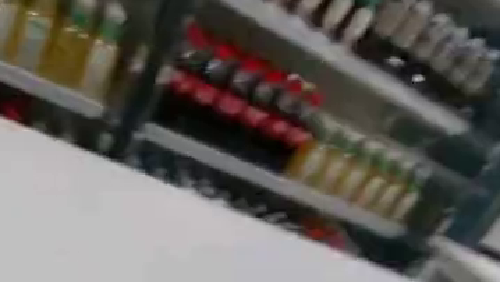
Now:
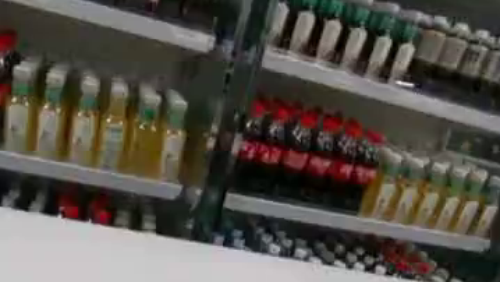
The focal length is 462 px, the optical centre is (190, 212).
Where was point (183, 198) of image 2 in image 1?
[103, 119]
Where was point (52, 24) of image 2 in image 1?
out of view
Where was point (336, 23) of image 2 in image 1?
out of view
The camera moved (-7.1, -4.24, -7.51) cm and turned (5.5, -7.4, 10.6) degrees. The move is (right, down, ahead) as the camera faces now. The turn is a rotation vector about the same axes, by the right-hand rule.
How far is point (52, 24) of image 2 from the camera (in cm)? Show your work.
Same point in image 1: out of view, so can't triangulate
Depth ≈ 107.5 cm
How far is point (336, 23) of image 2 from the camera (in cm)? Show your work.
Same point in image 1: out of view, so can't triangulate
Depth ≈ 106.9 cm
